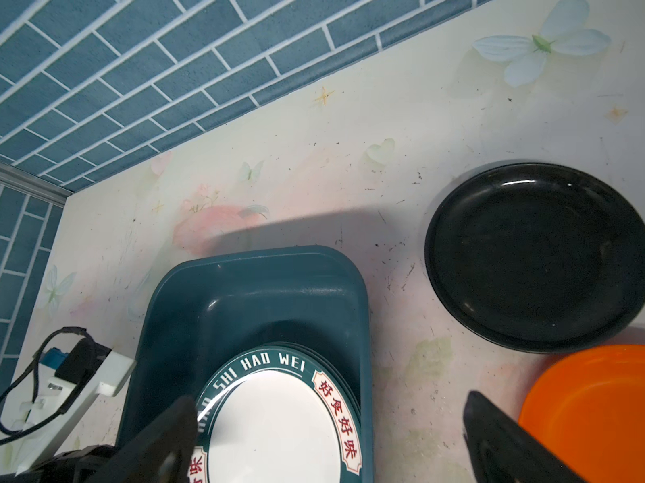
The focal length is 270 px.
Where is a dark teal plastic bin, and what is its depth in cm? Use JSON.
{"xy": [234, 302], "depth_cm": 33.9}
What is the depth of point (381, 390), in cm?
25.0
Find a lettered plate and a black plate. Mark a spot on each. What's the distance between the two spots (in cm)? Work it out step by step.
Lettered plate: pixel (277, 415), depth ~ 26.6 cm
Black plate: pixel (541, 257), depth ~ 22.8 cm
Difference across the image ~ 27.0 cm
Depth difference = 26.6 - 22.8 = 3.8 cm
Distance = sqrt(difference across the image**2 + depth difference**2) = sqrt(27.0**2 + 3.8**2) = 27.3 cm
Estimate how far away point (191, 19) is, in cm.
35.5
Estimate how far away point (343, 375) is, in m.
0.265
